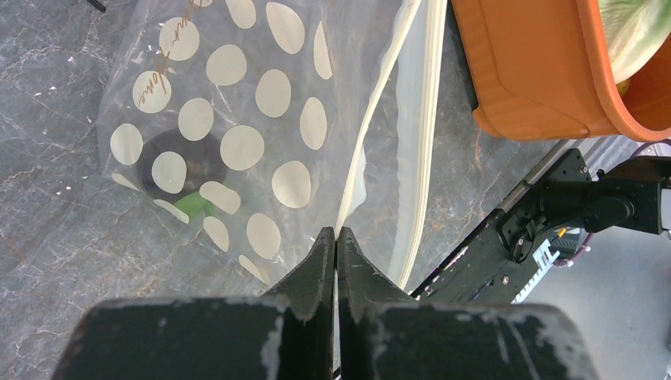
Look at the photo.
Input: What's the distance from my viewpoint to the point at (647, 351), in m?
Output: Looks like 0.604 metres.
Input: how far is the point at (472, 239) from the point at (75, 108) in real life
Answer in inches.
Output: I get 17.0 inches.
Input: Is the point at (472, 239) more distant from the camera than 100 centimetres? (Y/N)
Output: N
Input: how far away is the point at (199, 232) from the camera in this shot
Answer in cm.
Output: It's about 30.5 centimetres away.
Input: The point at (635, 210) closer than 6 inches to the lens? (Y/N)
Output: N
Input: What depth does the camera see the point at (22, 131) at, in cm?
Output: It's 25.4 centimetres away.
